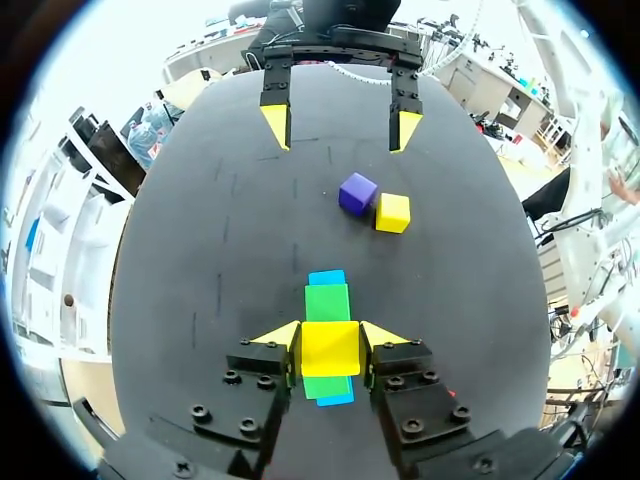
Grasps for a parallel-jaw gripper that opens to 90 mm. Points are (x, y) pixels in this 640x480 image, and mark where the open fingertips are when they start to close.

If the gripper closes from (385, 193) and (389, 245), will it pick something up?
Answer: Yes

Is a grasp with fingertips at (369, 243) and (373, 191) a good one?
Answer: No

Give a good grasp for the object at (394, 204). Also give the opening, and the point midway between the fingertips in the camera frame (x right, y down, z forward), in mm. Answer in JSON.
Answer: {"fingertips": [[396, 191], [404, 251]], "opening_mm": 78, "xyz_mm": [80, -29, 226]}

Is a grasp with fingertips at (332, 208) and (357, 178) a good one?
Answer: Yes

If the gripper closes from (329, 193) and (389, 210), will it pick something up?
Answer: No

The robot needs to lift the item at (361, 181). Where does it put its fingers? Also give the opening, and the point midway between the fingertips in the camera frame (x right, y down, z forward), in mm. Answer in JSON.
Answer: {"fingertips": [[343, 224], [372, 179]], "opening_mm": 75, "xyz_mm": [33, -50, 235]}

